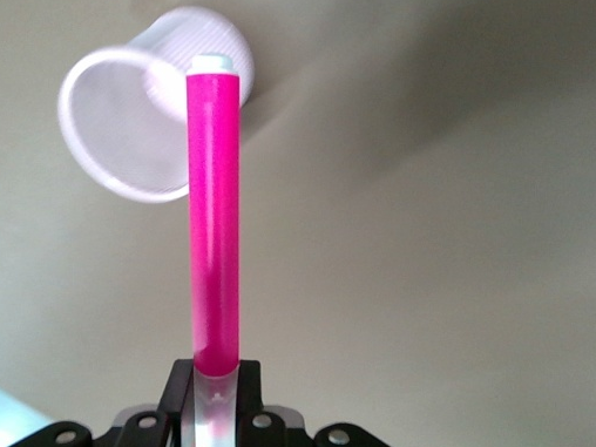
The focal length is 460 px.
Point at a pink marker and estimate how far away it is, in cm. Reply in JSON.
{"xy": [212, 83], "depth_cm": 12.4}
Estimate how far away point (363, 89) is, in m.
0.29
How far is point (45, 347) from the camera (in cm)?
60.7
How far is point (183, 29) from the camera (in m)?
0.25
